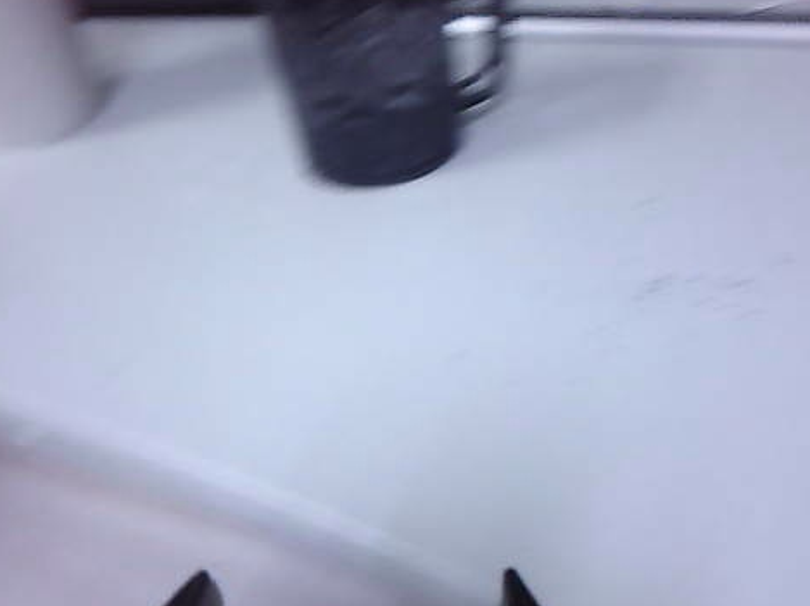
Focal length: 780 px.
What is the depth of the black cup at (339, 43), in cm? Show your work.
True size ≈ 6.8 cm
Edge pixels: (279, 63), (447, 9)
Size in pixels = √((447 - 279)² + (63 - 9)²) = 176 px
Depth = focal length × true size / size in pixels = 780 × 6.8 / 176 = 30.1 cm
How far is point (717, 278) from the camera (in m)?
0.249
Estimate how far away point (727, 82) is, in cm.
35.3
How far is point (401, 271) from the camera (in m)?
0.275
